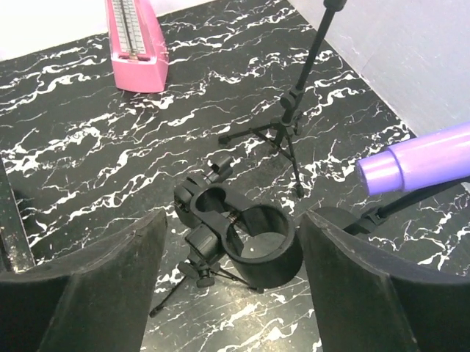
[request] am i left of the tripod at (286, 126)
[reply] Yep.
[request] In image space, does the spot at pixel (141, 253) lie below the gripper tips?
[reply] Yep.
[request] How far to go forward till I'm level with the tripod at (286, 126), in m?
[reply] About 0.275 metres.
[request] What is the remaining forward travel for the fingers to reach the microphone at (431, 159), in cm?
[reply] About 3.6 centimetres.
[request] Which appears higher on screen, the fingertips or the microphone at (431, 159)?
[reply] The microphone at (431, 159).
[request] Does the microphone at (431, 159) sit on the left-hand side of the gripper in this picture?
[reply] Nope.
